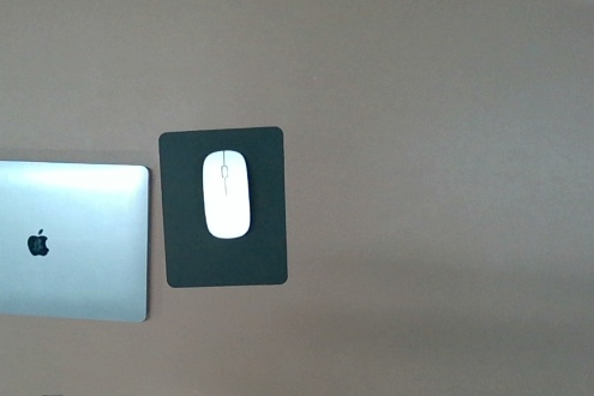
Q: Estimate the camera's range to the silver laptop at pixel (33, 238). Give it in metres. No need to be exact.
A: The depth is 0.63 m.
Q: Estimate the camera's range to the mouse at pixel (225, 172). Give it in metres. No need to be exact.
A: The depth is 0.59 m.
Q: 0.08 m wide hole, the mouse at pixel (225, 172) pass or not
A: Yes.
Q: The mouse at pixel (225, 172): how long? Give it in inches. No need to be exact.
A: Somewhere around 4 in.
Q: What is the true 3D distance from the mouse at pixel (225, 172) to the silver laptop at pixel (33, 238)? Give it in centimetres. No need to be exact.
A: They're about 28 cm apart.
